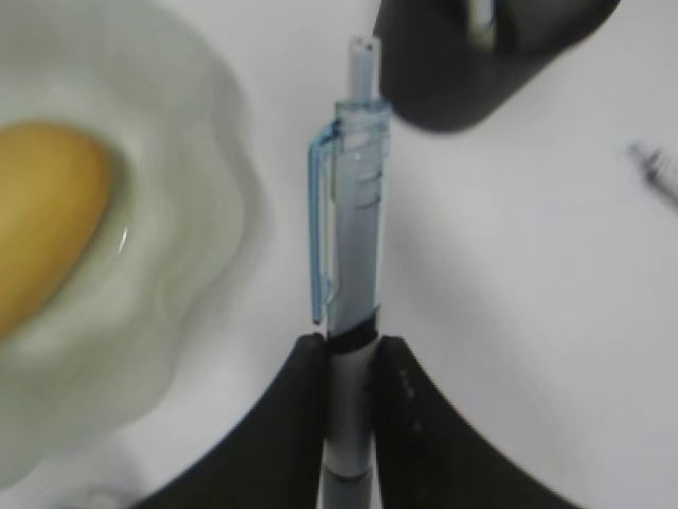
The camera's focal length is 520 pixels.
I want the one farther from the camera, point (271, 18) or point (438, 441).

Point (271, 18)

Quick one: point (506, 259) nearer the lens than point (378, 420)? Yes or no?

No

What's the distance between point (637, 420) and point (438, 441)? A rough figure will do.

25 cm

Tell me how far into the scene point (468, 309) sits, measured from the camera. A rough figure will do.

26 cm

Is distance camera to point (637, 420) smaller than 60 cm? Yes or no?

Yes

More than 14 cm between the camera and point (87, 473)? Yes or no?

Yes

